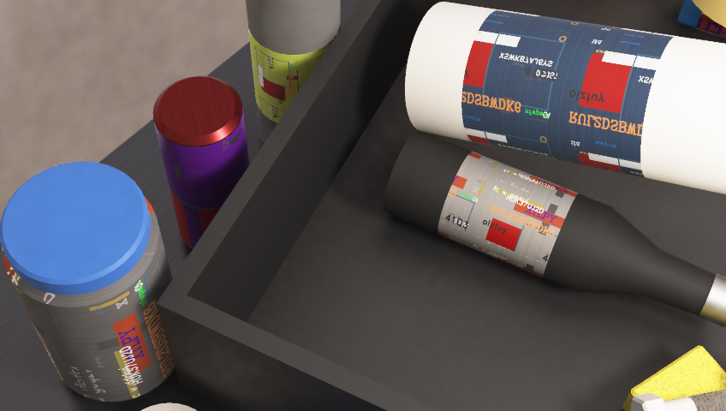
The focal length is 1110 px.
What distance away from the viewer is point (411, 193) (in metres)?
0.723

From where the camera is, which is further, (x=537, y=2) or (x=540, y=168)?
(x=537, y=2)

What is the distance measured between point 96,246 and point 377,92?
0.289 metres

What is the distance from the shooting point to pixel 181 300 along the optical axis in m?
0.598

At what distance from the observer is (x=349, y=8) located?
0.880 m

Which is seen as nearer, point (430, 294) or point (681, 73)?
point (681, 73)

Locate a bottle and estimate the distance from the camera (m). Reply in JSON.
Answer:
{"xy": [541, 228], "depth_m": 0.700}

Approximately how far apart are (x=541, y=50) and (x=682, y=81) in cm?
8.7

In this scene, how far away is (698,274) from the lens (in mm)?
696

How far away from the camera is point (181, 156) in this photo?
65.3 cm

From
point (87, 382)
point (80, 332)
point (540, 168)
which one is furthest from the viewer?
point (540, 168)

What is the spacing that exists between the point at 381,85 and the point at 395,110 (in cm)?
2.6

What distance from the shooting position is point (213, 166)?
662 mm

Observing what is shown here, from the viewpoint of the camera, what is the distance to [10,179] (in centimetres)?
118.0

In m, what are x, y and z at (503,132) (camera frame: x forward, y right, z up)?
(0.693, 0.088, 0.046)

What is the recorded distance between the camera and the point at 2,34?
3.429 ft

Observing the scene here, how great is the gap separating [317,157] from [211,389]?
16.6 centimetres

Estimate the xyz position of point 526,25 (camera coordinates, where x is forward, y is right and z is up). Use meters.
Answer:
(0.688, 0.102, 0.112)
